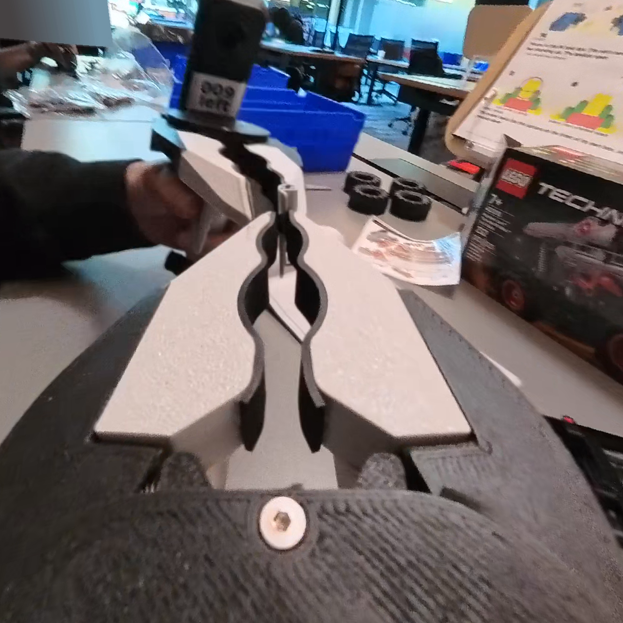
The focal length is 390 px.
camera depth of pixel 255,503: 0.056 m
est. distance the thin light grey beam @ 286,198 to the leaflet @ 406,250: 0.337 m
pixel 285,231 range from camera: 0.130 m
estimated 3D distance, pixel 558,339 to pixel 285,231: 0.332 m
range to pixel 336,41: 3.827 m
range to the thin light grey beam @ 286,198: 0.154 m
